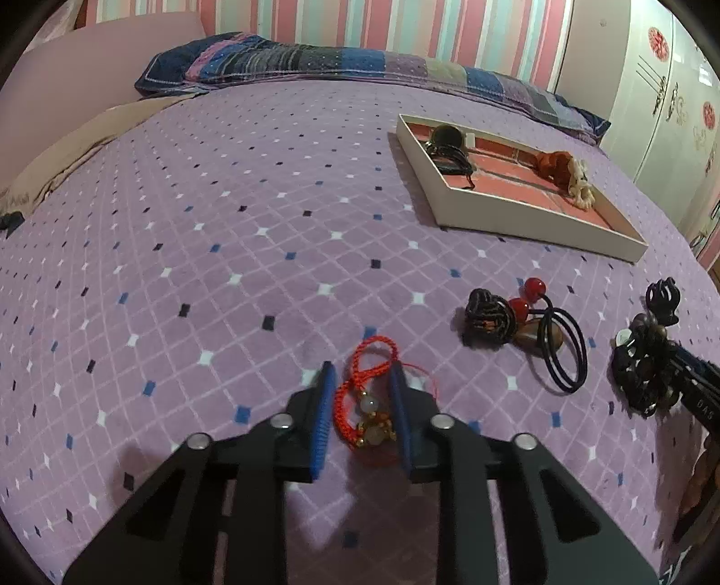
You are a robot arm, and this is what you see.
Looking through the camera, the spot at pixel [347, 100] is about 53.0 cm away.
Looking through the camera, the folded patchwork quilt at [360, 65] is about 78.9 cm away.
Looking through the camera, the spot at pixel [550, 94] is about 102.4 cm away.
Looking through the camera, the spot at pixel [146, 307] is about 13.4 cm away.
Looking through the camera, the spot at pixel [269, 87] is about 69.3 cm away.
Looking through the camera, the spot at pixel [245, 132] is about 35.3 cm away.
